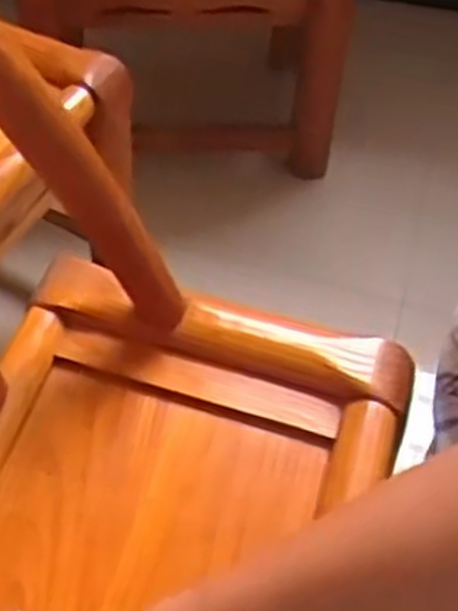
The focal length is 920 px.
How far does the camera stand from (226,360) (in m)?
0.646

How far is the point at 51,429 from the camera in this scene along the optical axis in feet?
2.061

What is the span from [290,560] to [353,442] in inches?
8.47

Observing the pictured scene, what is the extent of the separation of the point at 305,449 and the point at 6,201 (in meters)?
0.321

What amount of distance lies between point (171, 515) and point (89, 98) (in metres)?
0.391

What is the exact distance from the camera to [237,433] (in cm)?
62.8

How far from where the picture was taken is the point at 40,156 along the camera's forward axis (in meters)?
0.542

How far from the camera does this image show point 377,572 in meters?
0.390

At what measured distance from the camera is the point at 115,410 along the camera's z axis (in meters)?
0.636

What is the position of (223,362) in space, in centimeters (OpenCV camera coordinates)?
(-0.5, 3.7, 64.5)

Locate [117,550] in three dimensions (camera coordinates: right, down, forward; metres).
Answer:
(-0.068, 0.143, 0.578)

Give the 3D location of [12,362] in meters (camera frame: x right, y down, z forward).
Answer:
(-0.150, 0.039, 0.641)

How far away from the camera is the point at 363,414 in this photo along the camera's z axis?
2.024 feet

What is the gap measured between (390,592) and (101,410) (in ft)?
0.950

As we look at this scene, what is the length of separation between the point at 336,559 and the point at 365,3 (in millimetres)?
1170

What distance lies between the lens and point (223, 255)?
111.4 cm

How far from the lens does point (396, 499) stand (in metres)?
0.395

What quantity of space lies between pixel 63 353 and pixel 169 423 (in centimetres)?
9.0
